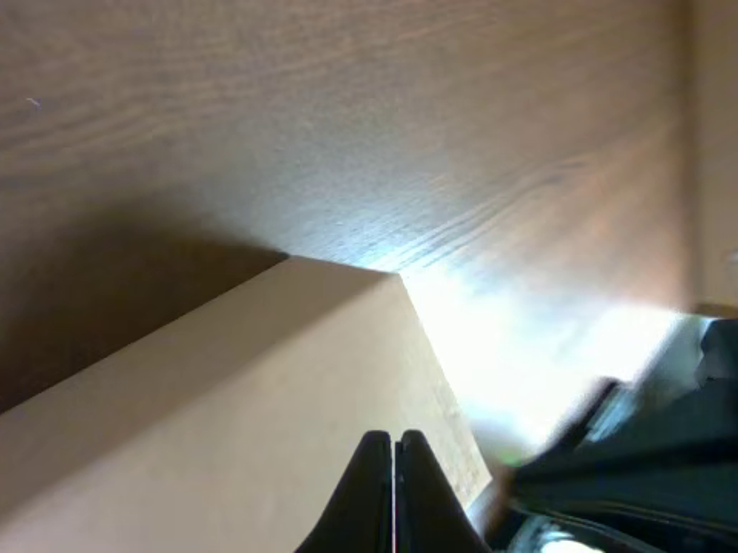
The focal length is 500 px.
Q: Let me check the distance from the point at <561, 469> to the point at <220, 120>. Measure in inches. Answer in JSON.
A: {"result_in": 10.1}
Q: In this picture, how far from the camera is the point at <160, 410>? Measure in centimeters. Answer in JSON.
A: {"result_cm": 20.1}
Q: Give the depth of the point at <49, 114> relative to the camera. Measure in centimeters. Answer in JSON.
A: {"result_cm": 25.1}
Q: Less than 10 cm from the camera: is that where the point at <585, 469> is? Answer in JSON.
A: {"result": false}
